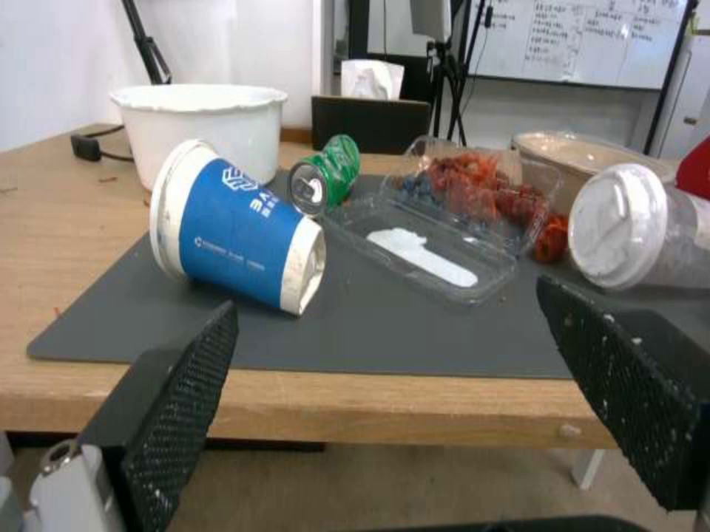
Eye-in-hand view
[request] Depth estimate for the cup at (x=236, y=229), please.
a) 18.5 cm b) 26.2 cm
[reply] b) 26.2 cm
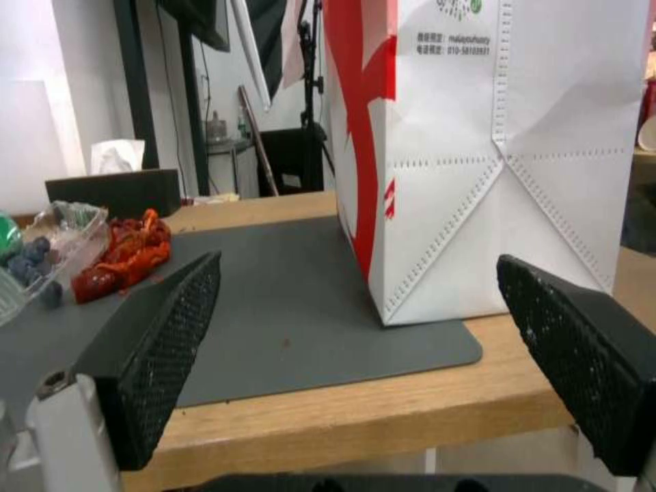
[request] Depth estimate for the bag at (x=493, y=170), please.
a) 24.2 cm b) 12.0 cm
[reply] a) 24.2 cm
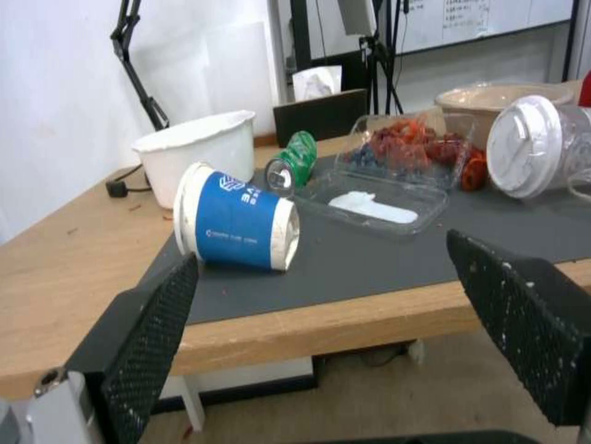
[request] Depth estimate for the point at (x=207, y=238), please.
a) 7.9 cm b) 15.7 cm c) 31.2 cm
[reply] c) 31.2 cm
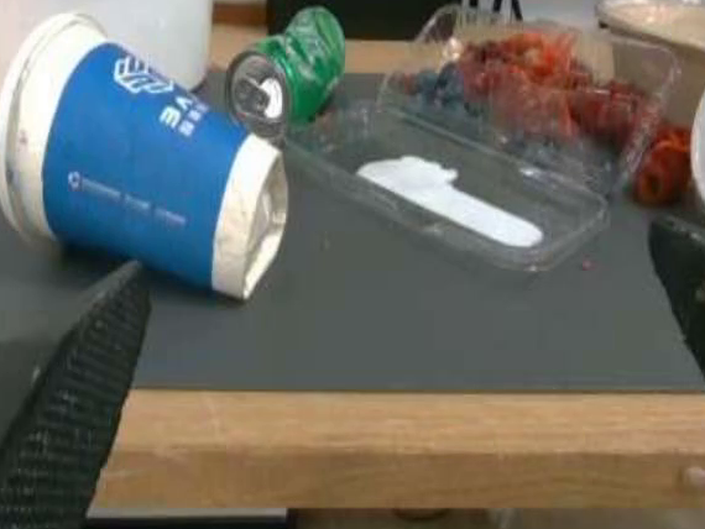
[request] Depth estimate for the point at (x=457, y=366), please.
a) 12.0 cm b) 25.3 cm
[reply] b) 25.3 cm
